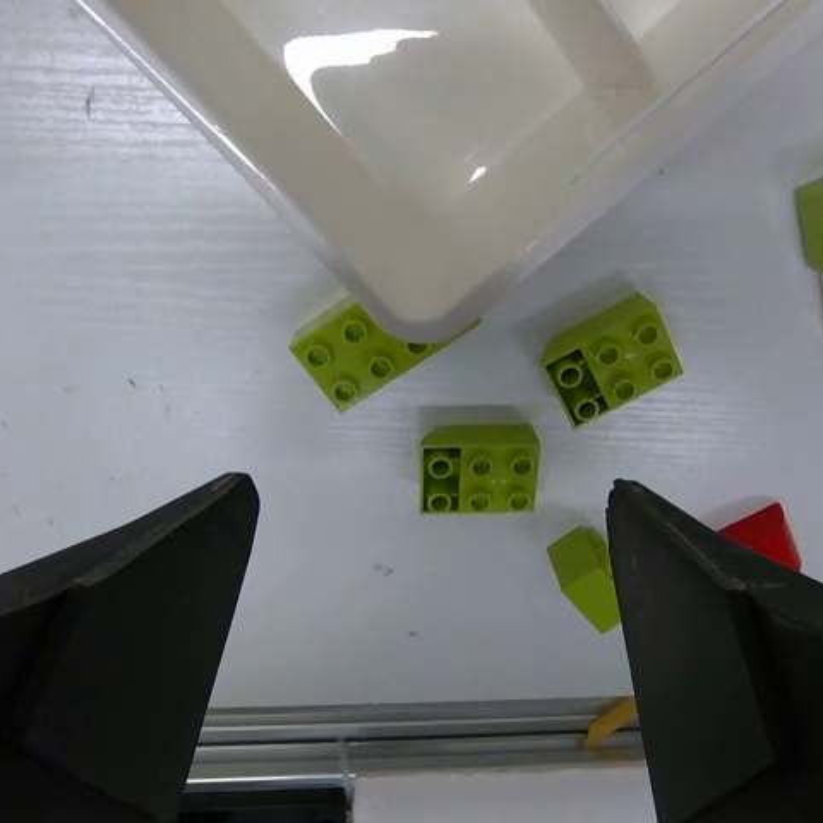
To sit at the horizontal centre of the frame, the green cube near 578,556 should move left.
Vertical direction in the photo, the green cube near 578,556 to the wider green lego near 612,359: up.
